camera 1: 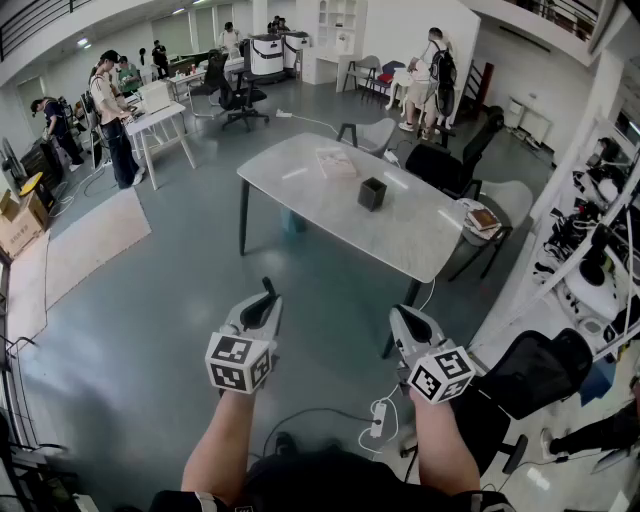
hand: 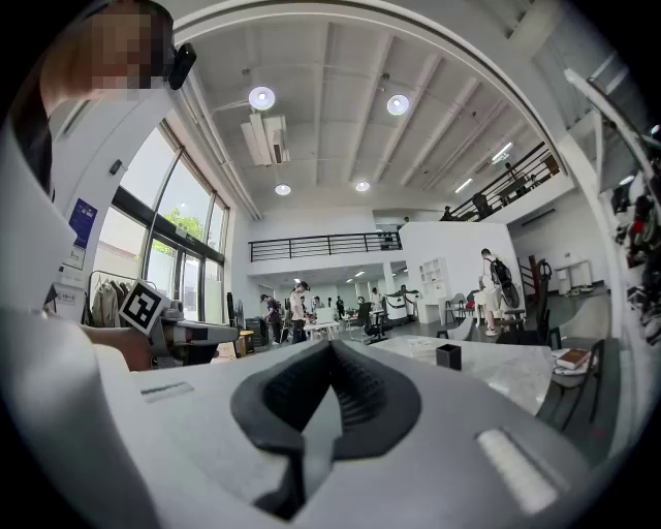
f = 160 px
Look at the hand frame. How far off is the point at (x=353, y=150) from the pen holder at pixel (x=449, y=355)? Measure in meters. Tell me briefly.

Roughly 6.40 m in a straight line.

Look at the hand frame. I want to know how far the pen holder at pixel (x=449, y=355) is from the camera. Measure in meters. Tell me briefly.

Estimated at 0.55 m.

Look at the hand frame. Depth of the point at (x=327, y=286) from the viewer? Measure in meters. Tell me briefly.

It's about 7.20 m away.

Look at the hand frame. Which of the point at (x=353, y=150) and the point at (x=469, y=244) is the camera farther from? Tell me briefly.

I'd go with the point at (x=353, y=150).

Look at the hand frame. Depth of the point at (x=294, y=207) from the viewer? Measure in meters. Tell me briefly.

Depth: 6.28 m.

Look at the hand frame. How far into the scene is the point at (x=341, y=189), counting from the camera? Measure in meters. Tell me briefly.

The point at (x=341, y=189) sits about 6.70 m away.

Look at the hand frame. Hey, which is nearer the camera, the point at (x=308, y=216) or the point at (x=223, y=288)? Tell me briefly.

Going with the point at (x=223, y=288).

